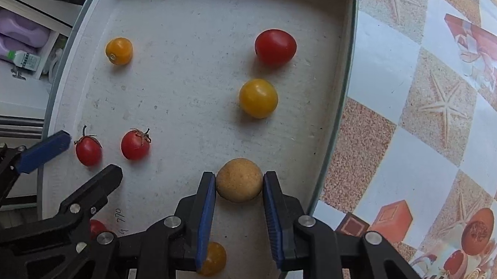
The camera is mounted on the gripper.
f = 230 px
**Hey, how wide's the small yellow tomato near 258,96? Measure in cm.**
About 2.1 centimeters.

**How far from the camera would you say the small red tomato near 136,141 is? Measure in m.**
About 0.134 meters.

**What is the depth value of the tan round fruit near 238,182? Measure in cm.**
About 11.2 centimeters.

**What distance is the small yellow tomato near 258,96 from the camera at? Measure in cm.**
About 11.7 centimeters.

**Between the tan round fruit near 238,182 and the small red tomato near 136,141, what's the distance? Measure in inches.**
About 2.8 inches.

